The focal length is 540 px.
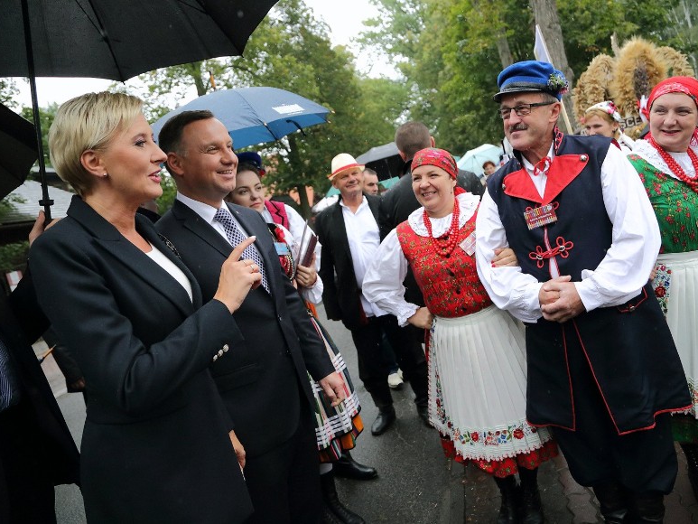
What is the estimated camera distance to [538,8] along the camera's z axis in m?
10.0

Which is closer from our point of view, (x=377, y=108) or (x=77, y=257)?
(x=77, y=257)

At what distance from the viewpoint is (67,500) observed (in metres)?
4.76

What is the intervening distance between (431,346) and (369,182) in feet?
14.9

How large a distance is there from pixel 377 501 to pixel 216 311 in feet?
8.30

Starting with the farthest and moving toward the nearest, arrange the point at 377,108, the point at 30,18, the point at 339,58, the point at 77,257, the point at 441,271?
the point at 377,108 > the point at 339,58 > the point at 441,271 > the point at 30,18 > the point at 77,257

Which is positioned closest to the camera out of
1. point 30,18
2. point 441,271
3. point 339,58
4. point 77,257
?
point 77,257

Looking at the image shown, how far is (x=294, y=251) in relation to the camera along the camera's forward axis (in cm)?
372

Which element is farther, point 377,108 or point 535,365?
point 377,108

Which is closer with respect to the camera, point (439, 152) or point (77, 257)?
point (77, 257)

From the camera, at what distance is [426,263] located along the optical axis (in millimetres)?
3044

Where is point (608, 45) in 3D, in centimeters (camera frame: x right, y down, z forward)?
(870, -726, 1832)

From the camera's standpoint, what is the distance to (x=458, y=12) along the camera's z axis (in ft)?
51.7

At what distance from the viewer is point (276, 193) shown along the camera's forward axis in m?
26.7

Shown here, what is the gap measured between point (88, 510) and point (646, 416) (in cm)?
222

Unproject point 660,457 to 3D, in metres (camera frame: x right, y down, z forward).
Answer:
(1.37, 0.86, 2.41)

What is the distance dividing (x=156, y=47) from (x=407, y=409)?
12.5 feet

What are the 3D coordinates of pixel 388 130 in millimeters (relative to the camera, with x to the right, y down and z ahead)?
(2559, -8464, 35051)

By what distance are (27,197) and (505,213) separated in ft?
68.1

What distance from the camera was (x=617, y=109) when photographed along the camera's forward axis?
4.05m

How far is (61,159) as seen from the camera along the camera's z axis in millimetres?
1764

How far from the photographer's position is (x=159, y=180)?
1.88 meters

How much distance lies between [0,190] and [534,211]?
2.50 m
